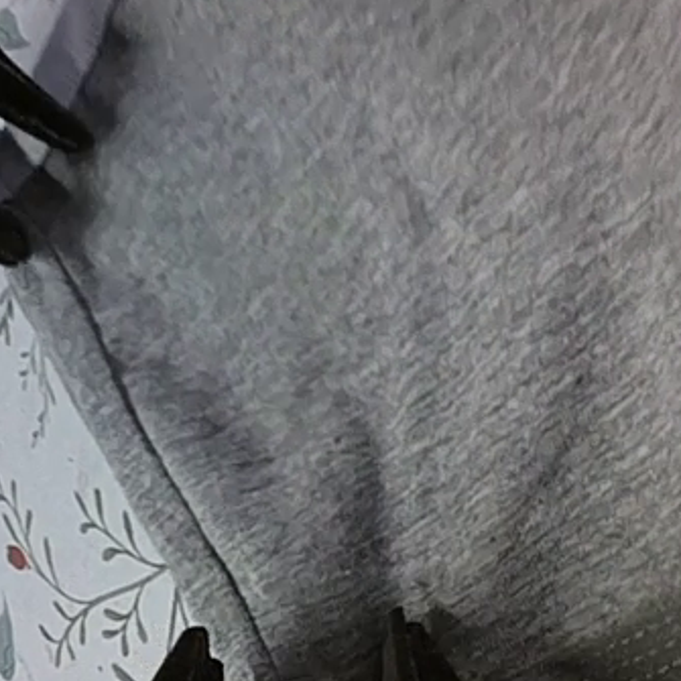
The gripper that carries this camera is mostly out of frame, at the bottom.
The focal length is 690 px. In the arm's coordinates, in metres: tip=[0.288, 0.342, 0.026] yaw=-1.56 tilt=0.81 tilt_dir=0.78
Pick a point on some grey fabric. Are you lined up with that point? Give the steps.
Grey fabric: pixel (480, 283)
Where the gripper would land if it went straight down: (340, 631)
Error right in the picture ≈ 0.024 m
Error up in the picture ≈ 0.054 m
Picture right, in the arm's axes = (cos(yaw), sin(yaw)) = (cos(-1.56), sin(-1.56)) = (0.011, -1.000)
Picture up, in the arm's axes = (-sin(yaw), cos(yaw)) = (1.000, 0.011)
Move = error right · picture right + error up · picture up = 0.024 · (0.011, -1.000) + 0.054 · (1.000, 0.011) = (0.054, -0.023) m
New position = tip + move = (0.288, 0.342) + (0.054, -0.023) = (0.342, 0.319) m
Distance to move = √(0.054² + (-0.023)²) = 0.059 m
Lined up (within 0.02 m)? 0.059 ≥ 0.02, so no
